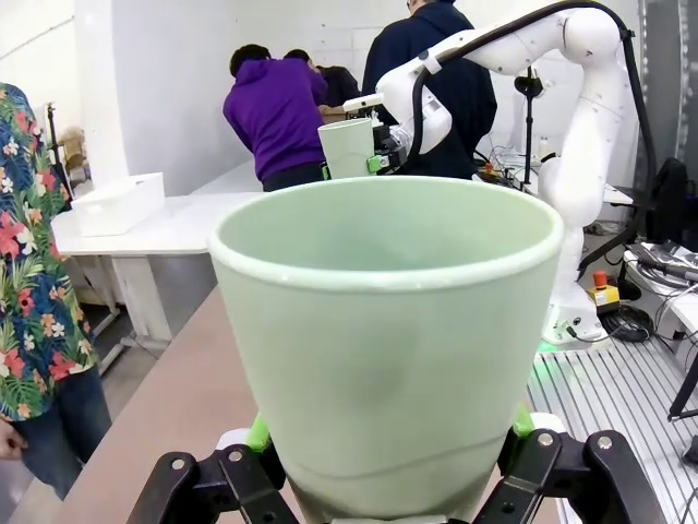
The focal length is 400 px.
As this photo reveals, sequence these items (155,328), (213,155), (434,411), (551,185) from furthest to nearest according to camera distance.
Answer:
(213,155) → (155,328) → (551,185) → (434,411)

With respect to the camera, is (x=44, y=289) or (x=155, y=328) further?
(x=155, y=328)

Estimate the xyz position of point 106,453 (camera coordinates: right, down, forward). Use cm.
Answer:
(-33.8, 25.5, 43.4)

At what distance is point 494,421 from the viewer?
77 millimetres

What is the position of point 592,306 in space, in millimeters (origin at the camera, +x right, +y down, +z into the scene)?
(583, 88, 828)

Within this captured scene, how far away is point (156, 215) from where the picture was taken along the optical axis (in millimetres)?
1420

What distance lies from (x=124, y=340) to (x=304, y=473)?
8.087 feet

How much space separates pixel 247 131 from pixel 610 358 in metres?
1.476

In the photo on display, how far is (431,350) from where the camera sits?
6.0cm

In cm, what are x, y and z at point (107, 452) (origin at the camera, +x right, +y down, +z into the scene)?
(-33.7, 25.4, 43.6)

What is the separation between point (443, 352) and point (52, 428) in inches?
36.83

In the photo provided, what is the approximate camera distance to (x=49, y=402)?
572 mm

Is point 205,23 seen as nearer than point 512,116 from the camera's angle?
Yes

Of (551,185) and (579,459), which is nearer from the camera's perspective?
(579,459)

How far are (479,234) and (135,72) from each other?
7.058ft

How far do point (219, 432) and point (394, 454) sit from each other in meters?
0.488

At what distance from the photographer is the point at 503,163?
97.07 inches

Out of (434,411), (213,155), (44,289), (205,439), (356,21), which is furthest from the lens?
(356,21)

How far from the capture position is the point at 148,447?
454 mm

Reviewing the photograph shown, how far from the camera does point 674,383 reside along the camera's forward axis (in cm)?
64.3

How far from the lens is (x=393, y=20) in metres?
2.997

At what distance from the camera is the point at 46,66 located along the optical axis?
2.185m

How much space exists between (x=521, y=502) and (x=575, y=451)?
0.091 feet
